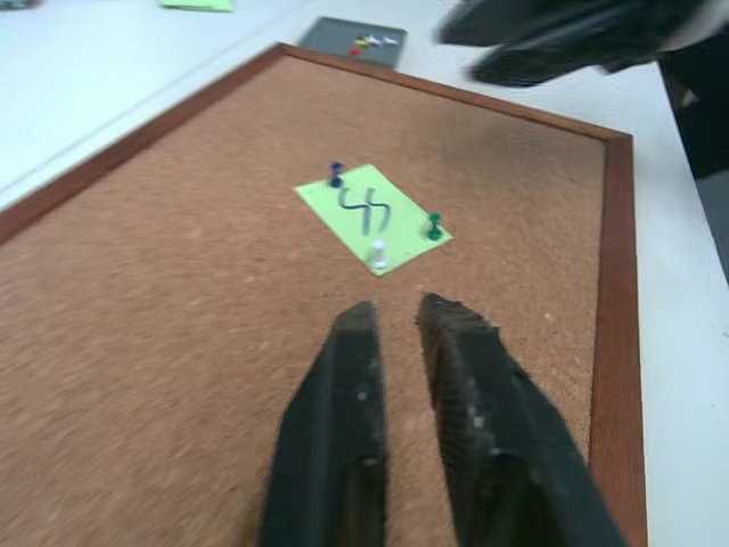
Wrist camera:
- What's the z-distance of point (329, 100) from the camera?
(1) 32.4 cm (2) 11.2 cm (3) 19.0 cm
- (1) 32.4 cm
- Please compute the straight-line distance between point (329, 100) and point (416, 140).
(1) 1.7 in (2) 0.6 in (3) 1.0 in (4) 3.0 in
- (4) 3.0 in
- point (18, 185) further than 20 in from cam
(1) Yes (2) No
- (2) No
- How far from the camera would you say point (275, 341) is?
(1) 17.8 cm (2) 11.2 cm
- (1) 17.8 cm
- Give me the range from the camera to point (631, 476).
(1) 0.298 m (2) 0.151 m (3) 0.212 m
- (2) 0.151 m
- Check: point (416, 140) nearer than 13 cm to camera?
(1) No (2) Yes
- (1) No
